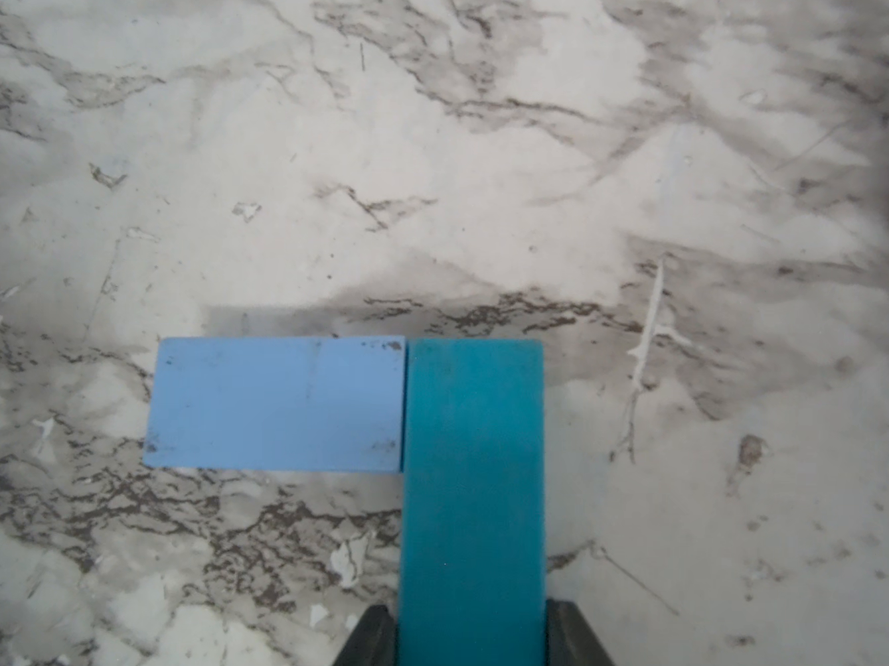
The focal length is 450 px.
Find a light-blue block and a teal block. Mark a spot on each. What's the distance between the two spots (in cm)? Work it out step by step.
Light-blue block: at (253, 403), depth ≈ 10.1 cm
Teal block: at (471, 586), depth ≈ 8.0 cm
Gap across the image ≈ 5.7 cm
Depth gap = 10.1 - 8.0 = 2.1 cm
Distance = √(gap across the image² + depth gap²) = √(5.7² + 2.1²) = 6.1 cm
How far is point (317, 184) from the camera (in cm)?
12.5
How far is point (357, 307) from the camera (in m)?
0.117
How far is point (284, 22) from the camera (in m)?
0.135
